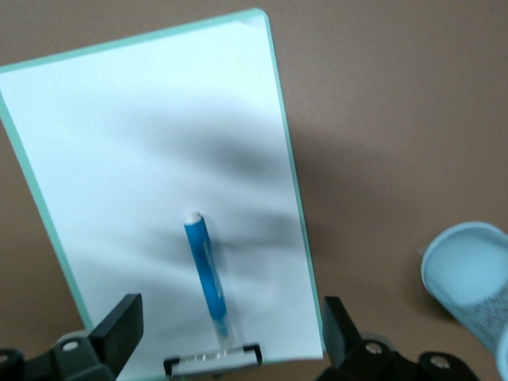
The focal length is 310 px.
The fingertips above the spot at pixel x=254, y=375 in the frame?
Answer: Yes
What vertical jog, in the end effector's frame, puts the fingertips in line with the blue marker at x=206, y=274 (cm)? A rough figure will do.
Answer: 2 centimetres down
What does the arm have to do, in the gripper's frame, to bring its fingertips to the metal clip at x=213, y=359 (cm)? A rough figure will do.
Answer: 3 centimetres to the left, then 12 centimetres down, then 12 centimetres forward
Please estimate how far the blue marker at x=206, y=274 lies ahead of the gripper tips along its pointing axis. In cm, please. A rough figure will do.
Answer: Approximately 10 centimetres
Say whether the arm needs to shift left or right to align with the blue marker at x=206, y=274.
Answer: Left
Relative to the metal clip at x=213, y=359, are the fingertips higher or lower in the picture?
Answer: Higher
